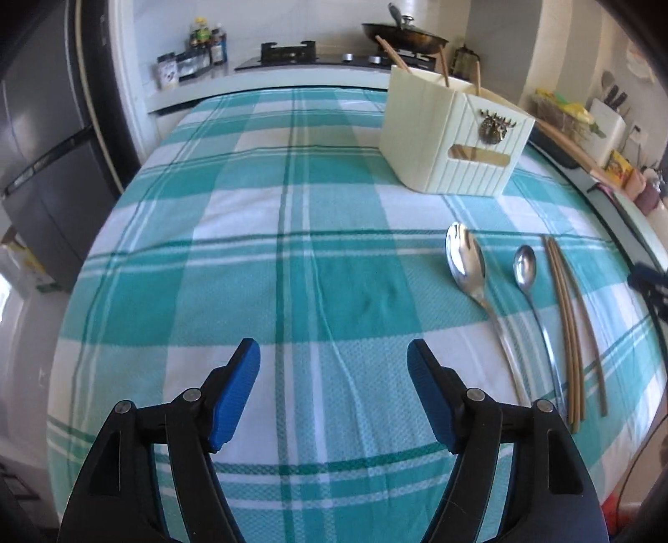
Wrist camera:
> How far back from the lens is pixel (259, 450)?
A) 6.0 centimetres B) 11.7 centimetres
B)
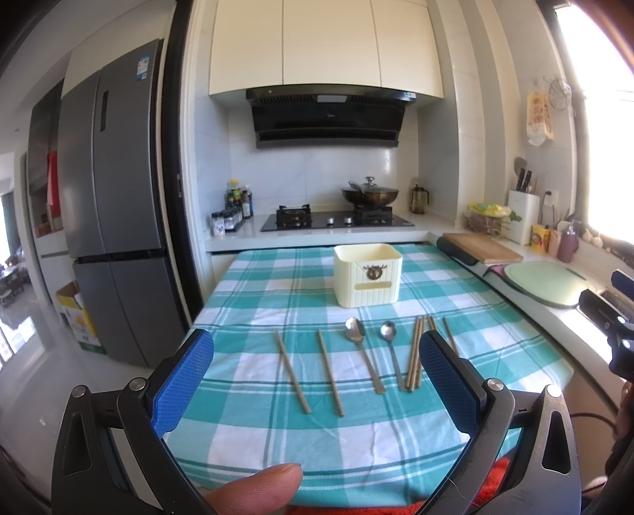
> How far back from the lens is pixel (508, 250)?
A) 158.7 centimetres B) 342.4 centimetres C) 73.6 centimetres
C)
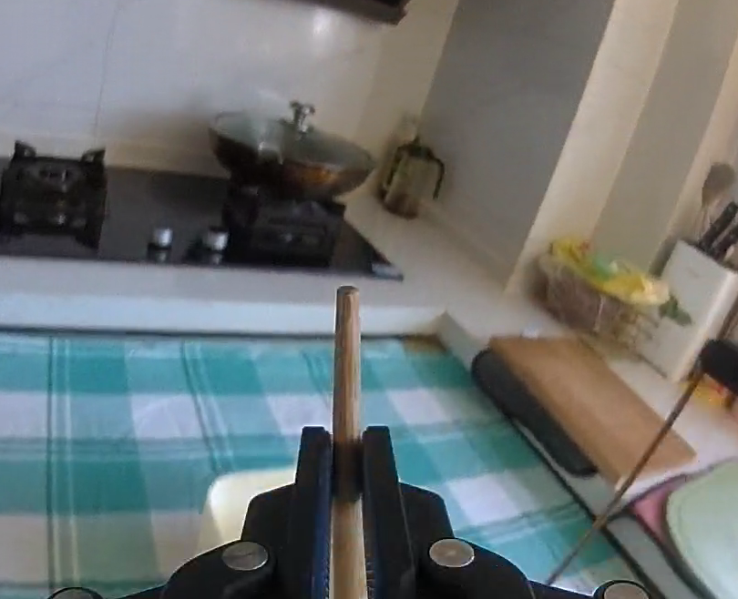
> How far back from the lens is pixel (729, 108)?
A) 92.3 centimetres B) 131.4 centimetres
A)
